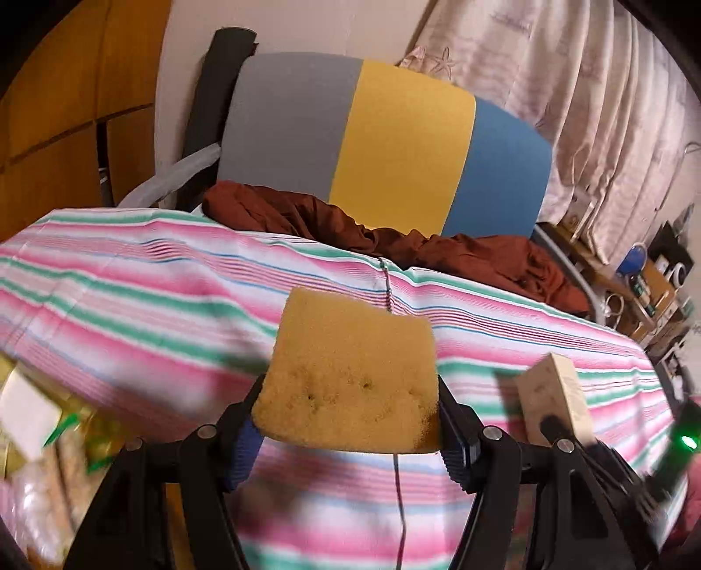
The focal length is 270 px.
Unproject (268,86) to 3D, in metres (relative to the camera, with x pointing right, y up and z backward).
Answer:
(-0.238, 0.652, -0.573)

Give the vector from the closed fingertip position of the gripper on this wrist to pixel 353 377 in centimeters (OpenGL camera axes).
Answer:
(0.2, 0.9, 3.5)

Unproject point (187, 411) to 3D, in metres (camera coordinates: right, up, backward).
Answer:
(-0.114, -0.074, -0.155)

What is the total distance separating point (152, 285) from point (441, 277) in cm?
34.4

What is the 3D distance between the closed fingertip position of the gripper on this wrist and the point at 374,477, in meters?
0.08

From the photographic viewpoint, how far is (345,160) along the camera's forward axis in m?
0.70

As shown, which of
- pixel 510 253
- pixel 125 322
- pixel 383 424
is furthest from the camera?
pixel 510 253

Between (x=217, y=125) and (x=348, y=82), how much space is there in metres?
0.45

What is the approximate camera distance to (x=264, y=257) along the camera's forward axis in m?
0.28

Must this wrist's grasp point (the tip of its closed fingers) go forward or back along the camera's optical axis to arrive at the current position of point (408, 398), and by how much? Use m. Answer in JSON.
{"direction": "back", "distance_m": 0.036}

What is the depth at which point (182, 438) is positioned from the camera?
140mm

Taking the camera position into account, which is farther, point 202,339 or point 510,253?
point 510,253

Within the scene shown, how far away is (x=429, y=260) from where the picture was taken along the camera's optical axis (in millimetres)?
350

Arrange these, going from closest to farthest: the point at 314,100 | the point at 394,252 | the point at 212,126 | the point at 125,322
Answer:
the point at 125,322 < the point at 394,252 < the point at 314,100 < the point at 212,126

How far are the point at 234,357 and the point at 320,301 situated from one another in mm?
120

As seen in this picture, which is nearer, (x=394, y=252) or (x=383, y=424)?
(x=383, y=424)

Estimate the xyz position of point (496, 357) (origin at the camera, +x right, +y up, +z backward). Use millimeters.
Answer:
(161, -55, -260)

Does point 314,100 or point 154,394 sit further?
point 314,100

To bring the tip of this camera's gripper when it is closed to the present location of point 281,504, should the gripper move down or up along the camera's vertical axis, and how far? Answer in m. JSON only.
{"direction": "down", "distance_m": 0.085}

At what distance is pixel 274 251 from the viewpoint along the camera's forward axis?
0.29m

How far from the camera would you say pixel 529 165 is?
691mm

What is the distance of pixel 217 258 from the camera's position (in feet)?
0.84

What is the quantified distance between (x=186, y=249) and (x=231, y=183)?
0.565 ft

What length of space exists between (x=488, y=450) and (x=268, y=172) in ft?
2.75

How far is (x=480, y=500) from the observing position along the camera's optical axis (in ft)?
0.15

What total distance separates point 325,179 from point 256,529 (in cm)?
80.0

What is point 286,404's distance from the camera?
0.09m
